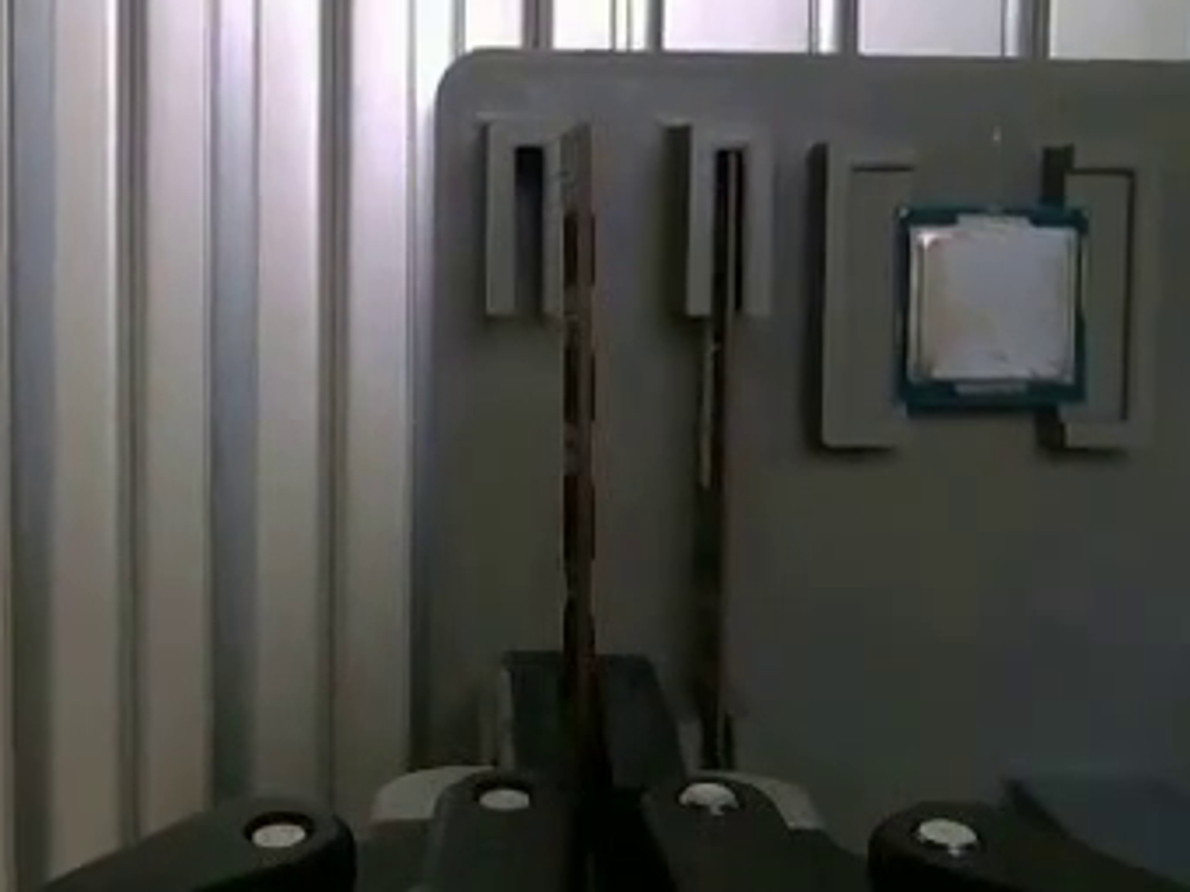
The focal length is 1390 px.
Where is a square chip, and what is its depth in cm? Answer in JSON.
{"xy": [988, 278], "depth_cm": 25.8}
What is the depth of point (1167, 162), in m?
0.269
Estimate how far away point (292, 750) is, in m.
0.277
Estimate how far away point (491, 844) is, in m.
0.108
